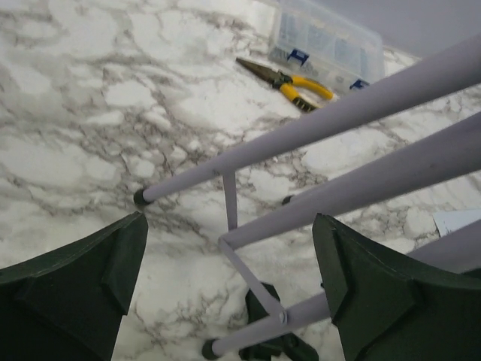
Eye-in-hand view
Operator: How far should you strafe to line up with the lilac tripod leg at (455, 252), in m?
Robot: right: 0.085
